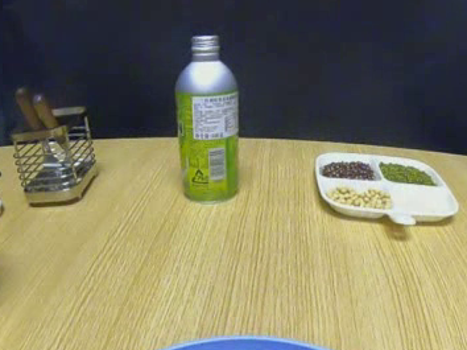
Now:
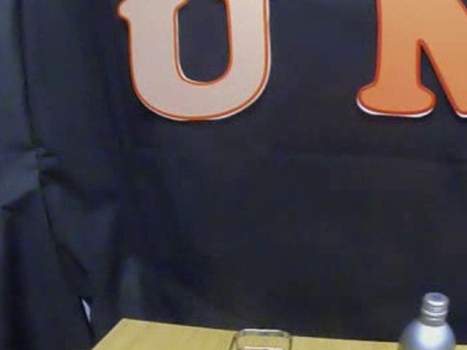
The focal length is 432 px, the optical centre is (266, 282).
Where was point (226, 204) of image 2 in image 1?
[69, 37]
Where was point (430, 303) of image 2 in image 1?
[199, 43]
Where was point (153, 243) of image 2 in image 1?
[11, 90]
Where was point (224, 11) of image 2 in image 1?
out of view
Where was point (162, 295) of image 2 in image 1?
hidden
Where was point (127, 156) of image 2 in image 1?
out of view
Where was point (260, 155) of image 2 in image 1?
out of view
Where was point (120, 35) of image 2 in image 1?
out of view
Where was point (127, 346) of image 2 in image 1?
out of view
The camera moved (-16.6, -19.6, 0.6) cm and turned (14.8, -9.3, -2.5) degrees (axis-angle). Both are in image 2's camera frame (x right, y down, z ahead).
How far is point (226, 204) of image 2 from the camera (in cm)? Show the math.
Same point in image 1: (69, 37)
Lens distortion: too large to triangulate
Depth by eye ≈ 81.1 cm
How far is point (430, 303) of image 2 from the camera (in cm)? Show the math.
Same point in image 1: (199, 43)
Lens distortion: too large to triangulate
Depth by eye ≈ 43.8 cm
